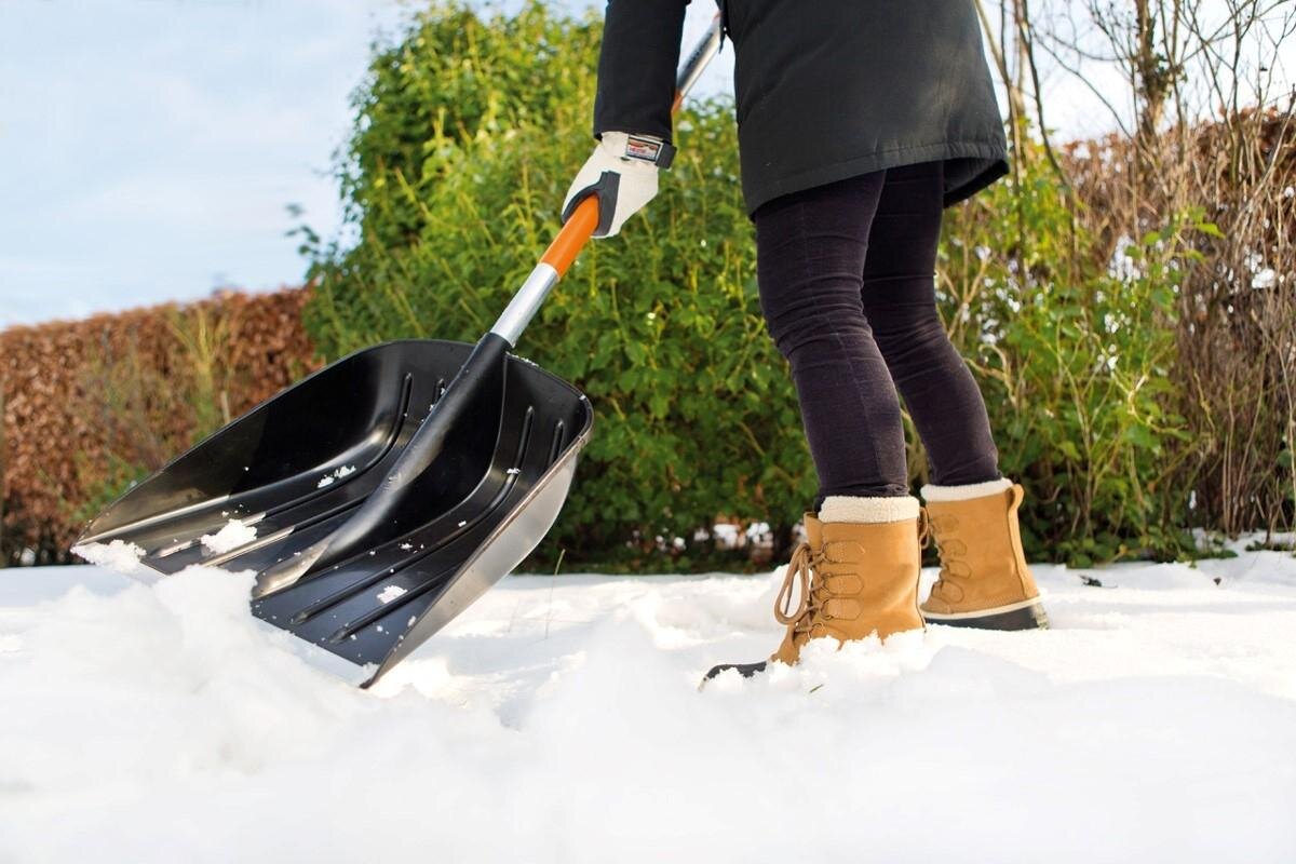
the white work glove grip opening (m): 0.09
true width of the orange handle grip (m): 0.03
